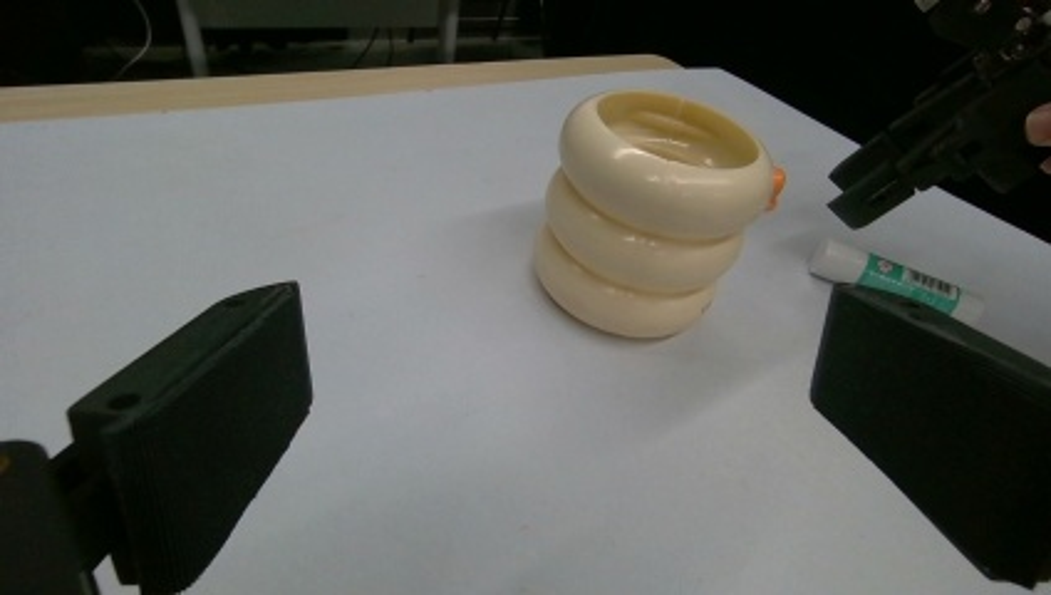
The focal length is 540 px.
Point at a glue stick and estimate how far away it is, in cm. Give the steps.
Pixel: (841, 264)
Opposite edges: (814, 255), (979, 310)
Size in pixels = sqrt((979 - 814)^2 + (310 - 255)^2) = 174 px
Physical size ≈ 10.9 cm
Distance from the camera = focal length * physical size / size in pixels = 540 * 10.9 / 174 = 33.8 cm
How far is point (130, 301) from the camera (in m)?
0.247
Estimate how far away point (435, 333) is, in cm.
26.6
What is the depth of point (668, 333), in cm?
28.1
